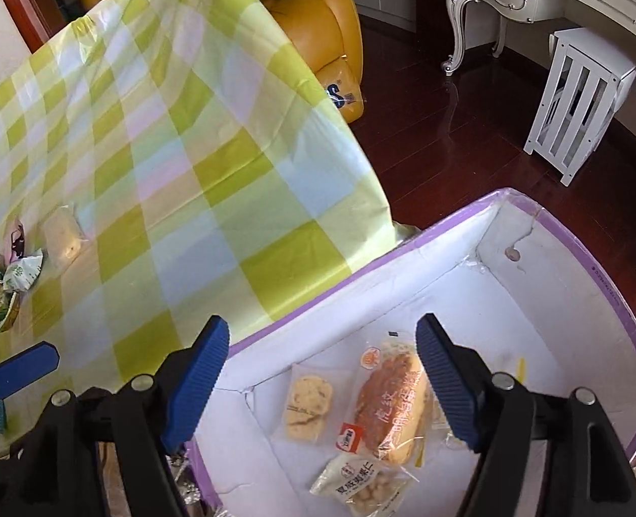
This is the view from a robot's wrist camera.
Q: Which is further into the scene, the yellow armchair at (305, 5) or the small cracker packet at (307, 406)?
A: The yellow armchair.
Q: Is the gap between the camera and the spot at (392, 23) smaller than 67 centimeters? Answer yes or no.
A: No.
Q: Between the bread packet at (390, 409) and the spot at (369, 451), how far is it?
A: 3.9 centimeters.
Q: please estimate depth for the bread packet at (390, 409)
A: 21.0 centimeters.
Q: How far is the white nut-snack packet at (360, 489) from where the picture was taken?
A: 21.6 centimeters.
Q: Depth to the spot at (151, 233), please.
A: 22.0 centimeters.
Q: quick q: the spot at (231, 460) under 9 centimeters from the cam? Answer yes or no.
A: No.
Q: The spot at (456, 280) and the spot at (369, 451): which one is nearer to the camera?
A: The spot at (369, 451).
